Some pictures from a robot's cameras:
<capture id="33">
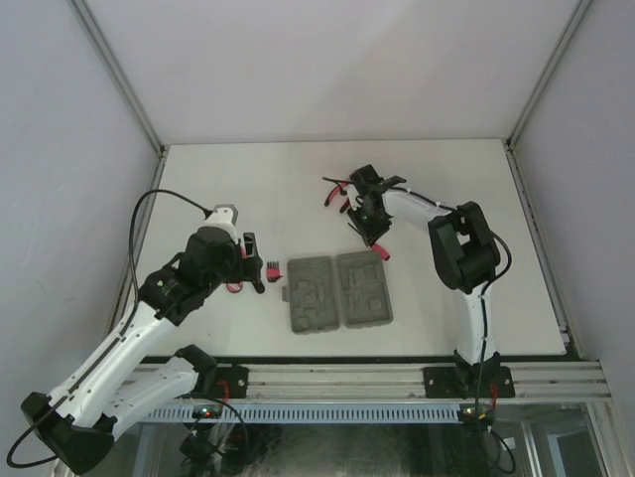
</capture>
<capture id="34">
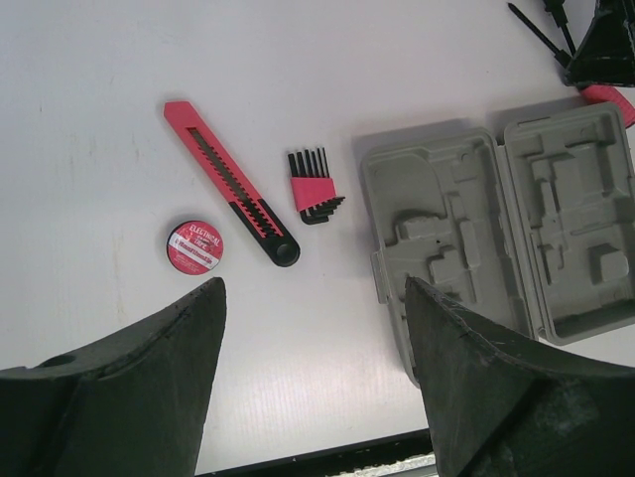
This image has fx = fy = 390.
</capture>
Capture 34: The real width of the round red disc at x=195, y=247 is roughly 0.042m.
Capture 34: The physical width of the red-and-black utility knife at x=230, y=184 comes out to 0.023m.
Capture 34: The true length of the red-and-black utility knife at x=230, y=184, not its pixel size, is 0.159m.
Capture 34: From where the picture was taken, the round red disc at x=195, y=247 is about 0.300m away.
